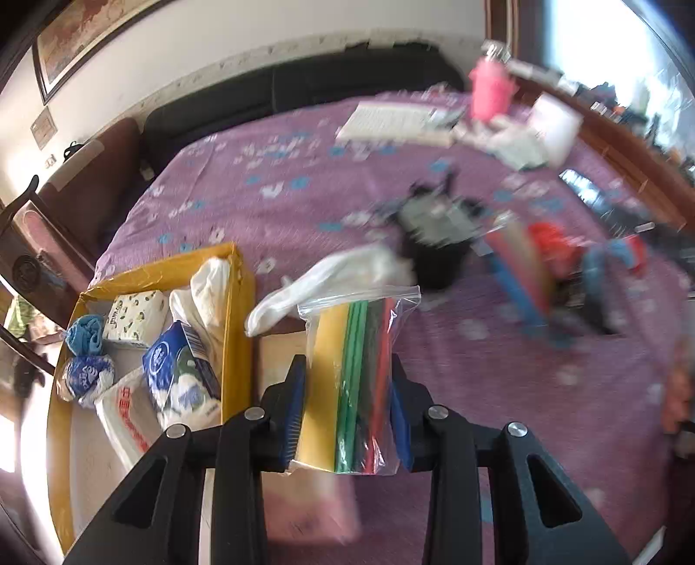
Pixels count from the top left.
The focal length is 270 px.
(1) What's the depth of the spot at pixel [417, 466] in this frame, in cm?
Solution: 6.2
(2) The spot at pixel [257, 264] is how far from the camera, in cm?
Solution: 23.8
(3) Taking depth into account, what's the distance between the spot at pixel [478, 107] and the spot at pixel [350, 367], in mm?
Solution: 573
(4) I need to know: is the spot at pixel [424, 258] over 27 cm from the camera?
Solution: Nope
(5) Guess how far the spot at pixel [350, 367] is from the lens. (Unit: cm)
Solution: 11.4
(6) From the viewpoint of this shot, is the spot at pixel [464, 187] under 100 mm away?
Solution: Nope
